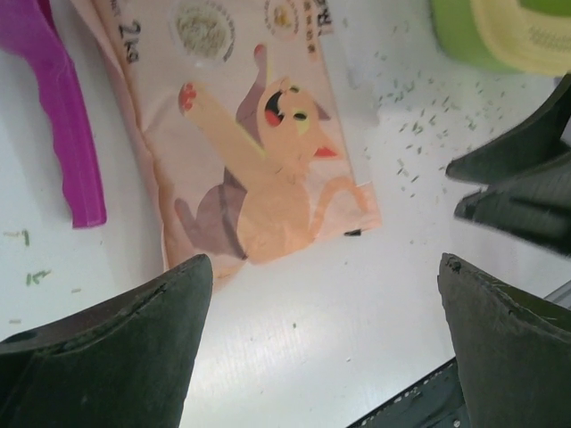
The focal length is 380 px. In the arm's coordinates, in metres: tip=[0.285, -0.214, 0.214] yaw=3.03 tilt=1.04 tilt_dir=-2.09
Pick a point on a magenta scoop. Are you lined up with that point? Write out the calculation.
Magenta scoop: pixel (12, 22)
Going straight down, the gripper lands at: (203, 245)
Gap right in the image ≈ -0.113 m
Gap up in the image ≈ 0.131 m
Image right, in the arm's axes = (cos(yaw), sin(yaw)) = (cos(3.03), sin(3.03)) = (-0.994, 0.111)
Image up, in the arm's axes = (-sin(yaw), cos(yaw)) = (-0.111, -0.994)
Move = gap right * image right + gap up * image up = -0.113 * (-0.994, 0.111) + 0.131 * (-0.111, -0.994) = (0.098, -0.143) m
New position = tip + move = (0.285, -0.214) + (0.098, -0.143) = (0.383, -0.357) m
Distance to move = sqrt(0.098^2 + (-0.143)^2) = 0.173 m
Lined up (within 0.02 m)? 0.173 >= 0.02, so no
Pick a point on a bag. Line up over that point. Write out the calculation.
Bag: pixel (219, 80)
Going straight down, the gripper lands at: (203, 245)
Gap right in the image ≈ 0.010 m
Gap up in the image ≈ 0.127 m
Image right, in the arm's axes = (cos(yaw), sin(yaw)) = (cos(3.03), sin(3.03)) = (-0.994, 0.111)
Image up, in the arm's axes = (-sin(yaw), cos(yaw)) = (-0.111, -0.994)
Move = gap right * image right + gap up * image up = 0.010 * (-0.994, 0.111) + 0.127 * (-0.111, -0.994) = (-0.024, -0.125) m
New position = tip + move = (0.285, -0.214) + (-0.024, -0.125) = (0.261, -0.339) m
Distance to move = sqrt((-0.024)^2 + (-0.125)^2) = 0.127 m
Lined up to begin with (within 0.02 m)? 0.127 >= 0.02, so no
